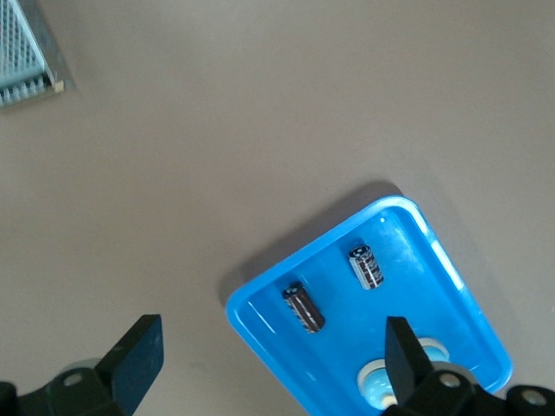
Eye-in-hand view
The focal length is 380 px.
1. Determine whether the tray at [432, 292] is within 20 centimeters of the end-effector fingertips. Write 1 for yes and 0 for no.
0
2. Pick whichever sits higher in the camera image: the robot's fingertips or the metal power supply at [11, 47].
the metal power supply at [11, 47]
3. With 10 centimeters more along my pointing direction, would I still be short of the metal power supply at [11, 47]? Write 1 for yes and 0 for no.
1
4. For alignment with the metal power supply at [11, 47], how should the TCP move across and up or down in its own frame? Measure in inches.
10.4 inches left / 7.2 inches up
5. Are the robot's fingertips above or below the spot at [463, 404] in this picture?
above
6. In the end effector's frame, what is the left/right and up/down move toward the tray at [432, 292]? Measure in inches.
7.4 inches right / 3.8 inches down
